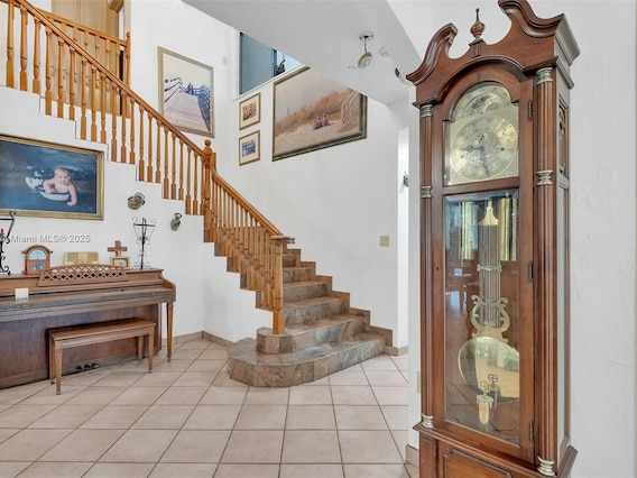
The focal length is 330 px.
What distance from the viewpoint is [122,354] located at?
3.49 metres

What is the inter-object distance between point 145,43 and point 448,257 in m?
5.47

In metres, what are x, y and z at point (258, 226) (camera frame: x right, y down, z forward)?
(-0.68, -0.14, 3.68)

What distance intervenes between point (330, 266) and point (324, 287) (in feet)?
0.97

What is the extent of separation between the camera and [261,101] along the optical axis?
550 cm

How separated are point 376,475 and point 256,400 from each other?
119cm

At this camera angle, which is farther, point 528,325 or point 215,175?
point 215,175

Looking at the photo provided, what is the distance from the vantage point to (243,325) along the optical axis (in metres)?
3.80

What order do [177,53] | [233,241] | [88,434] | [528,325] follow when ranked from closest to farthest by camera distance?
[528,325] → [88,434] → [233,241] → [177,53]

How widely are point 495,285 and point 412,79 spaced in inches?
32.5

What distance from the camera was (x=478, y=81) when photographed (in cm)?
117

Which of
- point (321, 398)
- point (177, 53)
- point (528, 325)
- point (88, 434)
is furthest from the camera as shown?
point (177, 53)

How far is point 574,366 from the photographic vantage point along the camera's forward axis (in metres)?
1.32

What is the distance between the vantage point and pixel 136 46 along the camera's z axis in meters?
4.67

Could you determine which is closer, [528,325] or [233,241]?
[528,325]

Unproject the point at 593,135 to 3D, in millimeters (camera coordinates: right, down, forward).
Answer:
(1031, -389, 1291)

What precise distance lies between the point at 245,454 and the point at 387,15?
2.54m

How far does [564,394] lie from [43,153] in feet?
14.8

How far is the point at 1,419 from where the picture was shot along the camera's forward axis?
2322 mm

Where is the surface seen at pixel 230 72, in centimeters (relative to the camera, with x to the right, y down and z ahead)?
(-161, -302, 596)

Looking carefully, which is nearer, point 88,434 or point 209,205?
point 88,434

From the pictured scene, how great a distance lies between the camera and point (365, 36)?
2299 mm

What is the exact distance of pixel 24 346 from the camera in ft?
9.45
